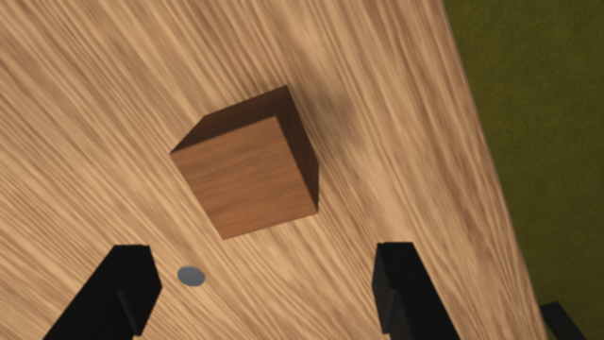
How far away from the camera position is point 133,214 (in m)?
0.257

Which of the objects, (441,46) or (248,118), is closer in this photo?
(248,118)

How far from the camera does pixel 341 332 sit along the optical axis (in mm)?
311

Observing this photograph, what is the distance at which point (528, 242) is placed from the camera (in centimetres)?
137.9

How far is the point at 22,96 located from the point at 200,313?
220mm

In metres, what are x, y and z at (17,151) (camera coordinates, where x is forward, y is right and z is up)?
(0.235, -0.202, 0.013)

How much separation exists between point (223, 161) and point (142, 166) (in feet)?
0.339

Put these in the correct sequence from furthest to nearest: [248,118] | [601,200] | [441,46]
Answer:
[601,200], [441,46], [248,118]

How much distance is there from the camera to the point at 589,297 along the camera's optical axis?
1.507 meters

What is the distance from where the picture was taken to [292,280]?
0.926ft

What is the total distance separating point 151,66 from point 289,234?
15.1 cm

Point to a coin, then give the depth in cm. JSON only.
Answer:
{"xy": [191, 276], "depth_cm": 28.3}

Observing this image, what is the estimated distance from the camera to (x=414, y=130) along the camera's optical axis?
0.213m

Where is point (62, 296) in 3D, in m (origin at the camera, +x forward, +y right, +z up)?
(0.306, -0.221, -0.116)

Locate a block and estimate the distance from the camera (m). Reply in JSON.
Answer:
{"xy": [251, 164], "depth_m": 0.165}

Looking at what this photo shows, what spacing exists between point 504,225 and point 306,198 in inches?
6.50

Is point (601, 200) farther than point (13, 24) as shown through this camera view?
Yes

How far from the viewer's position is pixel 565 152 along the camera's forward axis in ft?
3.883

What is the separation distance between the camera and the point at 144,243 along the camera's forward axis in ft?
0.887
